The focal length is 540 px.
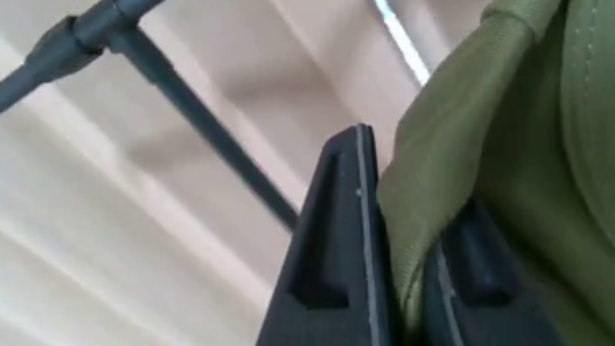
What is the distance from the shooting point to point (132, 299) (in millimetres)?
900

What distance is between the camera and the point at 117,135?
0.696 m

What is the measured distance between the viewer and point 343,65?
662 millimetres

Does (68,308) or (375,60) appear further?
(68,308)

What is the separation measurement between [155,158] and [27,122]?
6.36 inches

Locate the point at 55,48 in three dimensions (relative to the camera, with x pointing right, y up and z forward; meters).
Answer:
(-0.171, 0.085, 0.378)

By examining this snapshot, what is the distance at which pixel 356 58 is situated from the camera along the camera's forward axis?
2.116 feet

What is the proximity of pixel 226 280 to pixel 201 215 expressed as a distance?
151mm

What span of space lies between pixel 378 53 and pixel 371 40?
0.063ft

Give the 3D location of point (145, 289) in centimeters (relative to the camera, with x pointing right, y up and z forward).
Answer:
(-25.7, -18.6, 88.8)

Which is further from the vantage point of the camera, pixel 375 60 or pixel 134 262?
pixel 134 262

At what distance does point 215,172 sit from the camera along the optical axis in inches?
29.52

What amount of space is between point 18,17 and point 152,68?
31.9 cm

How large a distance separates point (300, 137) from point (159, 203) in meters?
0.224

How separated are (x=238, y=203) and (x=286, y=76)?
0.209 meters

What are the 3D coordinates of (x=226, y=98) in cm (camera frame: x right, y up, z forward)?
(-9.4, 8.9, 64.6)

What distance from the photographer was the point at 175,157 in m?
0.725

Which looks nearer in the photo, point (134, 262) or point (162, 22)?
point (162, 22)

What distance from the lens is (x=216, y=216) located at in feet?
2.580

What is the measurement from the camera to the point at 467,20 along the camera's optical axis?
609 millimetres

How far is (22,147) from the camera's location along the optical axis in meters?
0.722
